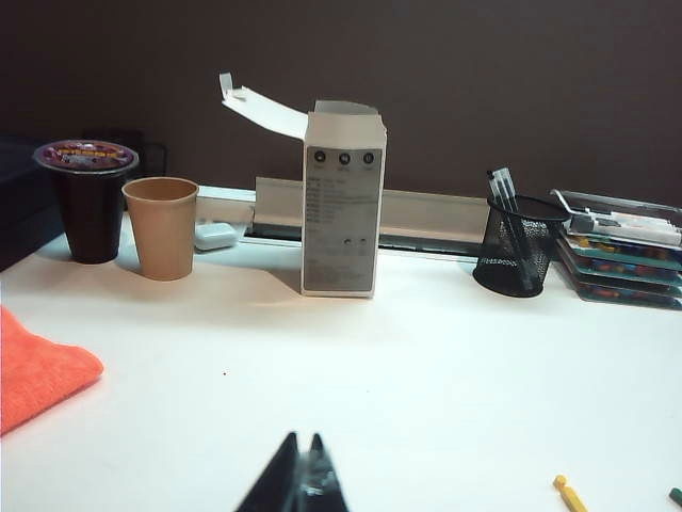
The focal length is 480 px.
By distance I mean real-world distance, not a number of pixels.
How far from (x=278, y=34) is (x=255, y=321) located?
1.305 feet

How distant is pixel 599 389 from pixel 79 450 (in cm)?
40.9

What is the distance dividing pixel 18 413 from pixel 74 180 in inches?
9.37

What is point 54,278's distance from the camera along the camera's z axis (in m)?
0.506

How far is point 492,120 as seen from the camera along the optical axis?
69.5cm

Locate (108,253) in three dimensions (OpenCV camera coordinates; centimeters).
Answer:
(-27.1, -0.4, 54.5)

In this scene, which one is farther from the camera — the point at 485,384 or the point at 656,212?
the point at 656,212

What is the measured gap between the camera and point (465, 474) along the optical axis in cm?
33.0

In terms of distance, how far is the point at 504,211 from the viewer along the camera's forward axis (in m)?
0.548

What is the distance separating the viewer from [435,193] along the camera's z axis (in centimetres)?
74.5

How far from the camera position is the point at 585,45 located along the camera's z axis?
0.649 meters

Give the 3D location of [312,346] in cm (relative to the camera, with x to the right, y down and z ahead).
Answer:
(-3.4, 8.2, 44.4)

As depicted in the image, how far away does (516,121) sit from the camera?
696 mm

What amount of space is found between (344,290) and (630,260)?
1.150 feet

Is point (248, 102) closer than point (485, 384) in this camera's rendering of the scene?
No

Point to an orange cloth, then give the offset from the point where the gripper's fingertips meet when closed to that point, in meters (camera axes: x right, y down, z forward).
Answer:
(37,368), offset (-0.221, 0.044, 0.264)

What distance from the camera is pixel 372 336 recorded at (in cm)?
46.7

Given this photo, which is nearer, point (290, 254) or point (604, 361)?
point (604, 361)
